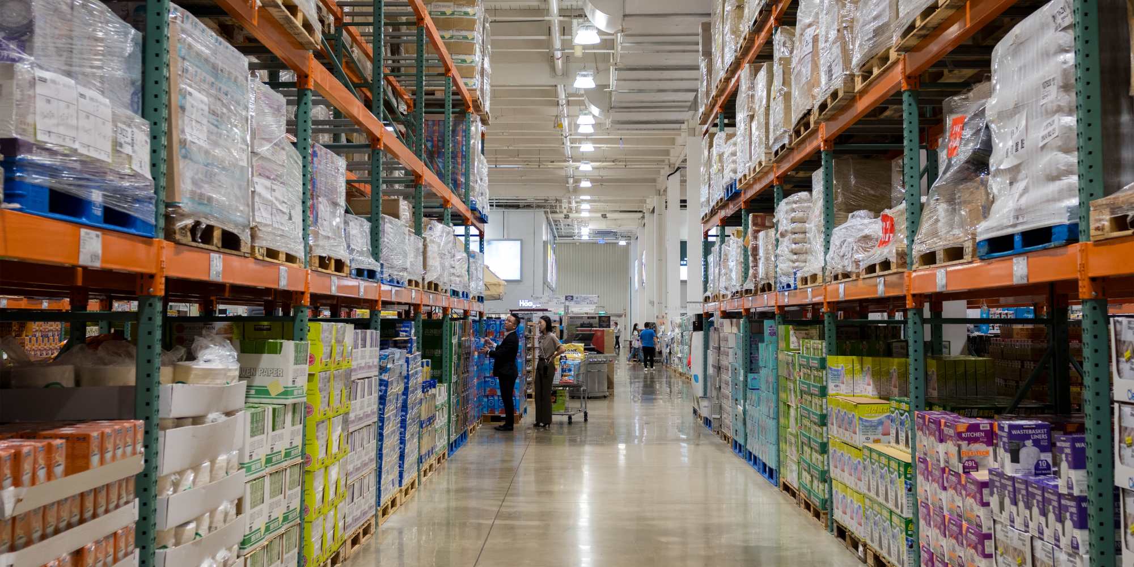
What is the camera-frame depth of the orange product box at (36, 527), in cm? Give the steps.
Opposite edges: (35, 508), (35, 543)
Real size across the line of sight ≈ 10.5 cm
Size in pixels = 543 − 508 = 35 px
Focal length ≈ 760 px
Distance = focal length × real size ÷ size in pixels = 760 × 10.5 ÷ 35 = 228.0 cm
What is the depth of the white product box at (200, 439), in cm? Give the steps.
Opposite edges: (158, 454), (242, 434)
Real size across the line of sight ≈ 36.4 cm
Size in pixels = √((242 − 158)² + (454 − 434)²) = 86 px
Distance = focal length × real size ÷ size in pixels = 760 × 36.4 ÷ 86 = 321.7 cm
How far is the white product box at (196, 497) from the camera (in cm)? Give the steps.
Opposite edges: (156, 516), (244, 486)
Real size across the line of sight ≈ 38.9 cm
Size in pixels = √((244 − 156)² + (516 − 486)²) = 93 px
Distance = focal length × real size ÷ size in pixels = 760 × 38.9 ÷ 93 = 317.9 cm
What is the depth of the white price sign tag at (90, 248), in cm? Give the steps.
Opposite edges: (91, 229), (89, 267)
Real size across the line of sight ≈ 12.9 cm
Size in pixels = √((91 − 89)² + (267 − 229)²) = 38 px
Distance = focal length × real size ÷ size in pixels = 760 × 12.9 ÷ 38 = 258.0 cm
